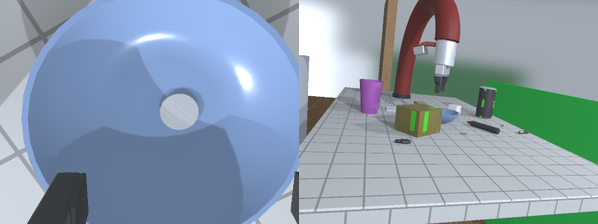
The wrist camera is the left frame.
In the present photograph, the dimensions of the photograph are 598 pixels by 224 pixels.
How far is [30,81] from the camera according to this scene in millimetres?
175

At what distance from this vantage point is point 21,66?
210mm

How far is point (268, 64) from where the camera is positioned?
0.184m

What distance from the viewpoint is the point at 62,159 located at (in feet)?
0.673

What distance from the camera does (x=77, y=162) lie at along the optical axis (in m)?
0.211

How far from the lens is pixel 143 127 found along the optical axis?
0.218 metres
